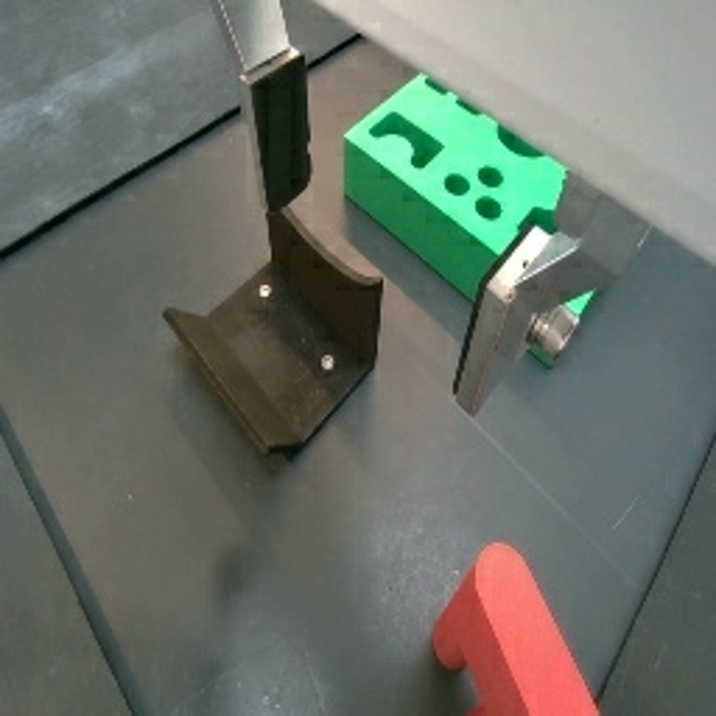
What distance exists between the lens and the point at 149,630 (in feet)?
0.847

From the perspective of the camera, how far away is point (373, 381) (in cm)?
33.8

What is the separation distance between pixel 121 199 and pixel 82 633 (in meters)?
0.304

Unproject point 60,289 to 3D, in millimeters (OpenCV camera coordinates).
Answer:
(-250, -44, 374)

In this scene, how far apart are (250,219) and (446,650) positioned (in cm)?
31.8

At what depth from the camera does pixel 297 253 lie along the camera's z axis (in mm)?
342

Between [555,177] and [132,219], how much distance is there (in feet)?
1.265

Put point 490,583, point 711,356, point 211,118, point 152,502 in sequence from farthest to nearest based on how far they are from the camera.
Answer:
1. point 211,118
2. point 711,356
3. point 152,502
4. point 490,583

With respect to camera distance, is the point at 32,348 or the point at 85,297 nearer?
the point at 32,348

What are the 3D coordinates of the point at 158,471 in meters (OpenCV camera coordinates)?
(-0.133, 0.059, 0.302)

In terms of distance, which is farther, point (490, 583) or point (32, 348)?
point (32, 348)

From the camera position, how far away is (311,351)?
341mm

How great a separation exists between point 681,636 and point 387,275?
270mm

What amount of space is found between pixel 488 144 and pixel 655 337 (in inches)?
7.42

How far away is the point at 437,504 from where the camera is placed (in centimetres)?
29.6

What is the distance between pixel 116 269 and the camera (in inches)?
15.12

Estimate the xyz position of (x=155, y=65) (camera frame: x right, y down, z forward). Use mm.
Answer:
(-200, -225, 445)

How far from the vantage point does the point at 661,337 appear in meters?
0.362

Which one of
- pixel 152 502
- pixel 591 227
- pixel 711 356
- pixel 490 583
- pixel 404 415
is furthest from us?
pixel 711 356

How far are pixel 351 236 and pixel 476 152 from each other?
0.410 ft

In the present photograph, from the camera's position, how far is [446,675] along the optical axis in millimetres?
251

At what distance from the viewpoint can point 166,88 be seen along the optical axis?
45.1 cm
